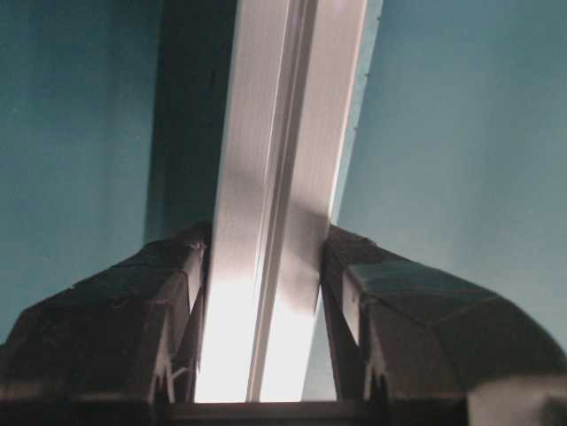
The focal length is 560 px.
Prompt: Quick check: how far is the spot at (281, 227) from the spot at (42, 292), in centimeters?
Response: 12.4 cm.

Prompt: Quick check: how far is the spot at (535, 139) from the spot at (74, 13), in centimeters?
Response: 16.6 cm.

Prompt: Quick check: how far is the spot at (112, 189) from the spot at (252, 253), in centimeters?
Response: 8.7 cm.

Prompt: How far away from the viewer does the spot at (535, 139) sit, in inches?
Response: 8.0 in.

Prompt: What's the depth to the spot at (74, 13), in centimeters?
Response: 18.4 cm.

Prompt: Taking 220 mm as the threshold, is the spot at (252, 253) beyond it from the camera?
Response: Nope.

